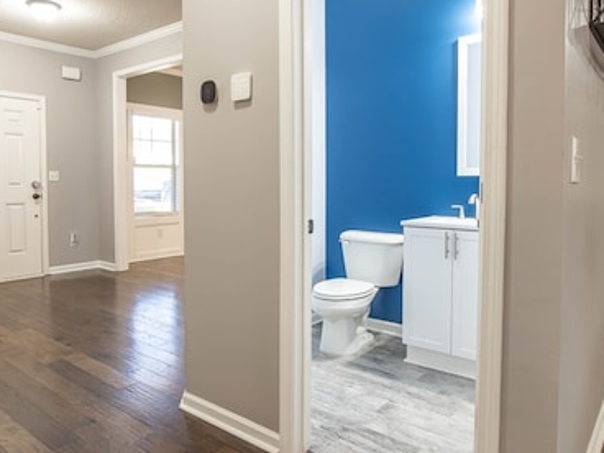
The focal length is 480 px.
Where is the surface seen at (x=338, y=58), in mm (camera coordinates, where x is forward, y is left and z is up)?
(3554, -273, 1278)

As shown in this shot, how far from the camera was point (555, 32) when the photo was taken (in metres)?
1.22

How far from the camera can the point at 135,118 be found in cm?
629

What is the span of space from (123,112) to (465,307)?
14.8 ft

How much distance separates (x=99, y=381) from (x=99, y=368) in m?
0.19

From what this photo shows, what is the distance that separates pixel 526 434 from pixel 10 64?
5567 mm

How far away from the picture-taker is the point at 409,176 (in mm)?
3261

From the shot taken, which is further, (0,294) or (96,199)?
(96,199)

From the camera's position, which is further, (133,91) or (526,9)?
(133,91)

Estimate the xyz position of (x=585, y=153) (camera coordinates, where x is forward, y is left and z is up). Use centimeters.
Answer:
(152, -88, 23)

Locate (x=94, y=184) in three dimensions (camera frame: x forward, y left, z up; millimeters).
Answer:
(5726, 2548, 523)

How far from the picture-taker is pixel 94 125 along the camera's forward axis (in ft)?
18.4

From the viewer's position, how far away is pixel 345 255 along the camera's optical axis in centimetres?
335

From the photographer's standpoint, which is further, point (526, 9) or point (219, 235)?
point (219, 235)

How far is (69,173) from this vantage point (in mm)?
5458

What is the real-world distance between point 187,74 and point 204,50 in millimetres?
149

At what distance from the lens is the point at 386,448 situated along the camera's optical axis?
6.49 feet

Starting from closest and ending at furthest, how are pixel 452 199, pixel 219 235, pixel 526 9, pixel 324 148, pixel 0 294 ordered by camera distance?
pixel 526 9 → pixel 219 235 → pixel 452 199 → pixel 324 148 → pixel 0 294

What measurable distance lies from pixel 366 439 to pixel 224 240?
102 cm

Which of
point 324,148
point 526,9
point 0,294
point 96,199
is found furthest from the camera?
point 96,199

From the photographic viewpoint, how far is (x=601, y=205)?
187 centimetres

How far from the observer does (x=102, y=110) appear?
557cm

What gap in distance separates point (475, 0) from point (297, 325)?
2.32 m
